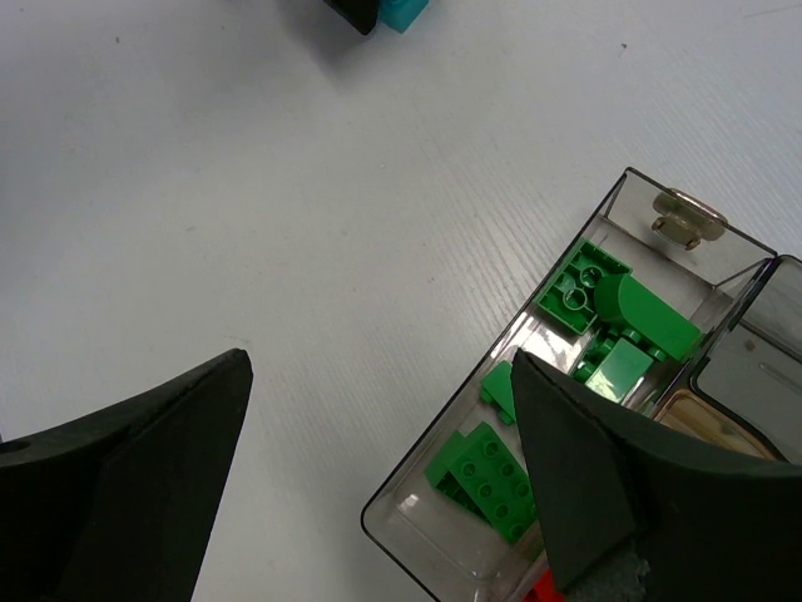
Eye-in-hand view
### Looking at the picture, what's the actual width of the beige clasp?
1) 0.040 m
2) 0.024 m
2)

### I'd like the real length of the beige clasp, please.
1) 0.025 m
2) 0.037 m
2)

